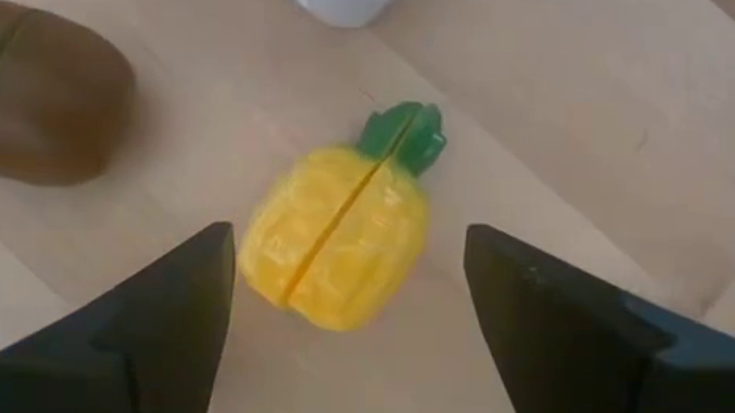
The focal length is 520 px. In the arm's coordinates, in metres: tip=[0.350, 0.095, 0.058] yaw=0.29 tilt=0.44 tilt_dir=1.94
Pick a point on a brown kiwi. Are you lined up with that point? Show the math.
Brown kiwi: at (15, 92)
Going straight down, the gripper lands at: (355, 233)
Offset right in the picture ≈ -0.095 m
Offset up in the picture ≈ 0.039 m
Picture right, in the arm's axes = (cos(yaw), sin(yaw)) = (cos(0.29), sin(0.29)) = (0.958, 0.286)
Picture up, in the arm's axes = (-sin(yaw), cos(yaw)) = (-0.286, 0.958)
Move = offset right × picture right + offset up × picture up = -0.095 × (0.958, 0.286) + 0.039 × (-0.286, 0.958) = (-0.102, 0.010) m
Goal = tip + move = (0.350, 0.095) + (-0.102, 0.010) = (0.248, 0.105) m
Length of the move = √((-0.102)² + 0.010²) = 0.102 m
Lined up (within 0.02 m)? 0.102 ≥ 0.02, so no
